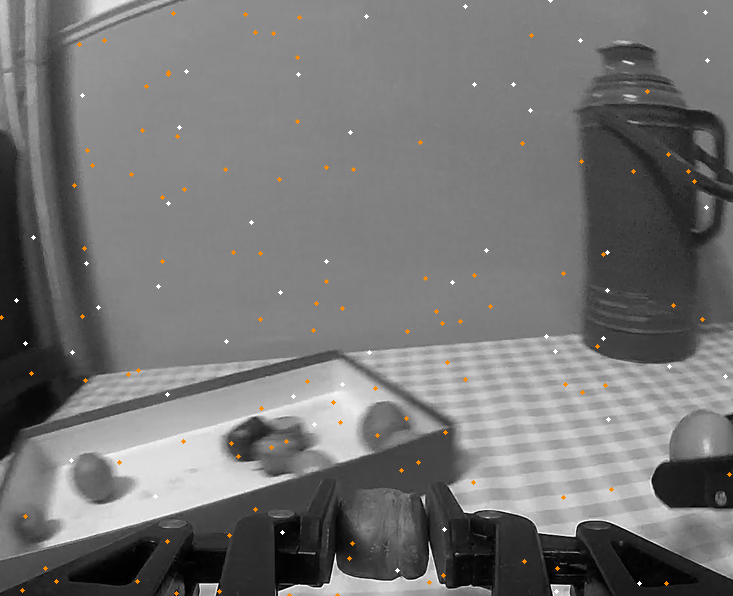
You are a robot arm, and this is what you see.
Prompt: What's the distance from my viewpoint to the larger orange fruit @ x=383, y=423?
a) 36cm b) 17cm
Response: a

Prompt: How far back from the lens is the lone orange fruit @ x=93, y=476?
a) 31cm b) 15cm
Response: a

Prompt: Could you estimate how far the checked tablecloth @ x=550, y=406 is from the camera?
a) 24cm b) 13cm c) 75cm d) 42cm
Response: d

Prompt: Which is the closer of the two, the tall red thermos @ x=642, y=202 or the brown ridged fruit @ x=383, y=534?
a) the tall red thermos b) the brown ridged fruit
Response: b

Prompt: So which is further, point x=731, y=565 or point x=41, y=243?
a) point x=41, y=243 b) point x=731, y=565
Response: a

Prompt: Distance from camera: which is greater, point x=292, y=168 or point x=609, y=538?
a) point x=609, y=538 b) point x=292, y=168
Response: b

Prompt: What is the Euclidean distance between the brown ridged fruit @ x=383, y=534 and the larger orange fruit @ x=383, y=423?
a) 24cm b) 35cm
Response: a

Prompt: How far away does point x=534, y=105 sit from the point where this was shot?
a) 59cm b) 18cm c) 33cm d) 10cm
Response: a

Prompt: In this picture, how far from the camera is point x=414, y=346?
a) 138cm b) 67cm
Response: b

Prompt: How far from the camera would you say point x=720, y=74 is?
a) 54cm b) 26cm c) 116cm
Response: a

